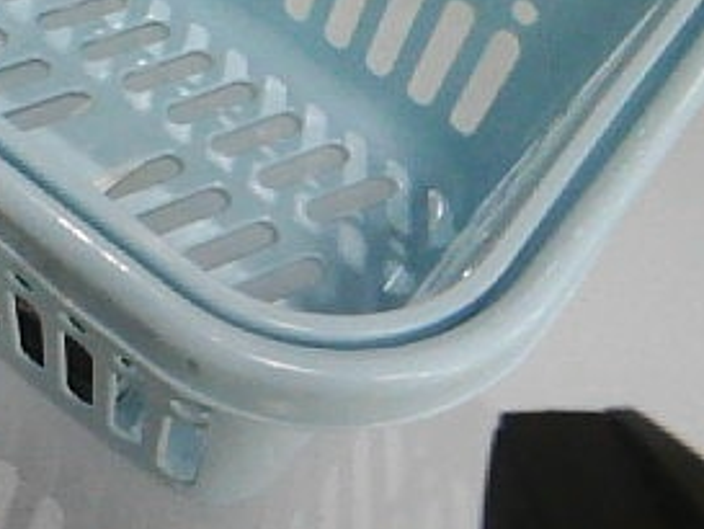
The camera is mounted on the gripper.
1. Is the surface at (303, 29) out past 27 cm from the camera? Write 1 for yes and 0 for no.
1
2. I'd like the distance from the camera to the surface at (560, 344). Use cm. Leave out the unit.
47.6
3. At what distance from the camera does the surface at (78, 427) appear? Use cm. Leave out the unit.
41.7
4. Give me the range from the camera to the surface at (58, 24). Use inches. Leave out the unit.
19.0
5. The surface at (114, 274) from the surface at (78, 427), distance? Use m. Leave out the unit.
0.188
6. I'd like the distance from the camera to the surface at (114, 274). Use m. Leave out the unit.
0.242
